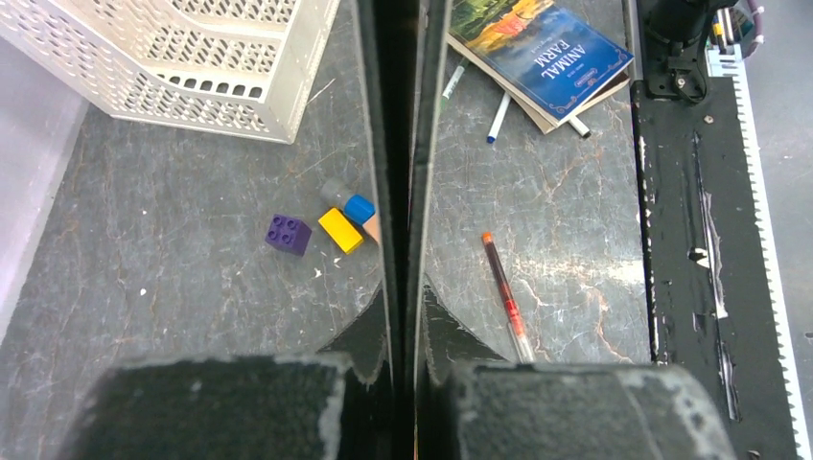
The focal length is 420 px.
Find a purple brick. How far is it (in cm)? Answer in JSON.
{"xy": [286, 237], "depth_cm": 43.4}
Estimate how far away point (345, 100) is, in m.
0.525
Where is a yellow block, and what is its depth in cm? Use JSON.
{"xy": [339, 229], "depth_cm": 45.8}
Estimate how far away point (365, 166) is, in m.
0.494
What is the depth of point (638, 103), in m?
0.494
